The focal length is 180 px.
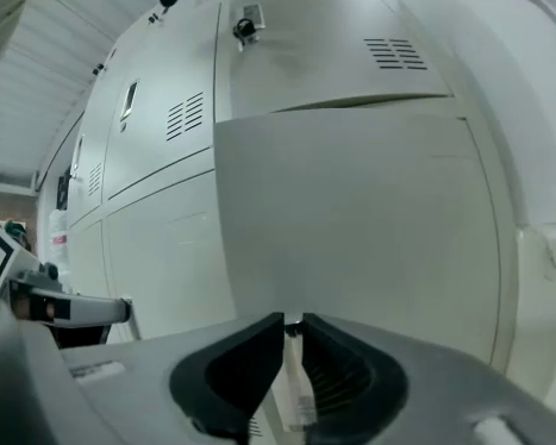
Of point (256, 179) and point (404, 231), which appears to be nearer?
point (404, 231)

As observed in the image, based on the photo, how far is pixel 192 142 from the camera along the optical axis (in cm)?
22.1

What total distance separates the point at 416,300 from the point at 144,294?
1.163ft

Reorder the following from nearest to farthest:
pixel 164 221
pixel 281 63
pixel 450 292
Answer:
pixel 450 292
pixel 281 63
pixel 164 221

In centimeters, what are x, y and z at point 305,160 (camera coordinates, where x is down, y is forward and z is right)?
(-6.2, 17.2, 2.7)

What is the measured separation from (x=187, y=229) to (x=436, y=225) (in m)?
0.275

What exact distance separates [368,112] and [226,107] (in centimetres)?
17.3

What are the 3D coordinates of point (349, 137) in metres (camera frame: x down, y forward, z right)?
(-0.086, 0.162, 0.071)

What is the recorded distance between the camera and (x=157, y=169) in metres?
0.237

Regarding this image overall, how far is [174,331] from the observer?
0.706 ft

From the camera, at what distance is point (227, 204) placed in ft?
0.627

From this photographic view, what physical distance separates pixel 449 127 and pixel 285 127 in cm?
18.3

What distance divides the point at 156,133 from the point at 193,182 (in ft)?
0.434

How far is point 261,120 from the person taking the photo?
7.23 inches

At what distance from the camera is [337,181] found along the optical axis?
0.535 ft

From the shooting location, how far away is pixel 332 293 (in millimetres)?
159

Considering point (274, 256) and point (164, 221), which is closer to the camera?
point (274, 256)

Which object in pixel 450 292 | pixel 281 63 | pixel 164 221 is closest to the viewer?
pixel 450 292

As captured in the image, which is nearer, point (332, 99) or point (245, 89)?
point (332, 99)

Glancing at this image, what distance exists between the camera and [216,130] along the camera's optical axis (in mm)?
196

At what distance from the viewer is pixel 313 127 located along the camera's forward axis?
0.171 metres

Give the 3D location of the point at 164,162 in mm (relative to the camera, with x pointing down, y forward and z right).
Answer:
(-86, 234, -164)

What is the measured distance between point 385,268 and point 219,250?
17.3 centimetres
